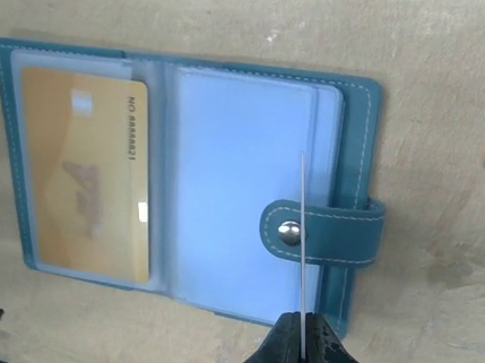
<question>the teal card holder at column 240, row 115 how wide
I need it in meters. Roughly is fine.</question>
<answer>0.10 m.</answer>
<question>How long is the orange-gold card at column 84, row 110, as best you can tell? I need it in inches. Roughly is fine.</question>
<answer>3 in.</answer>
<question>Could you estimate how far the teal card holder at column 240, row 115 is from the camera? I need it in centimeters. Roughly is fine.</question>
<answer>18 cm.</answer>
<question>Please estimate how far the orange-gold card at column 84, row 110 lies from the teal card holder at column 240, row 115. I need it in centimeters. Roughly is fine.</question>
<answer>7 cm.</answer>
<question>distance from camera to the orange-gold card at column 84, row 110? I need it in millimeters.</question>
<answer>193 mm.</answer>
